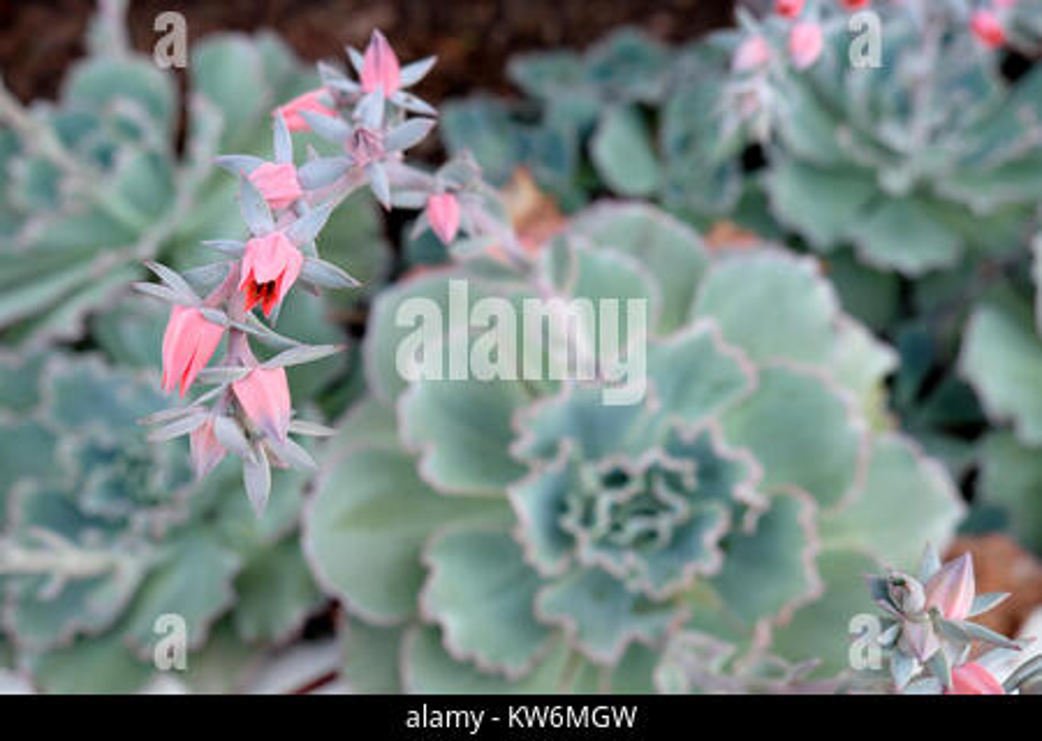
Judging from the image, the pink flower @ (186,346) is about 0.016 m long.
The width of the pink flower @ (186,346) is 0.010 m.
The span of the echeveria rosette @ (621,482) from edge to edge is 0.187 m.
